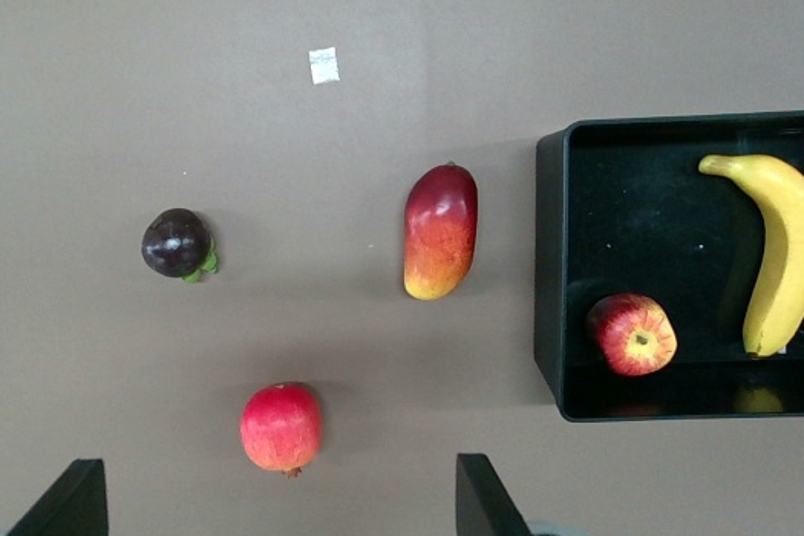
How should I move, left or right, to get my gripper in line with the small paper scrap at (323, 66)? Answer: Right
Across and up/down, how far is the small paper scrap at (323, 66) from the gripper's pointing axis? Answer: 1.2 centimeters right / 19.1 centimeters up
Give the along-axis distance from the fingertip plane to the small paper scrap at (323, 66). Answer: 39.2 centimeters
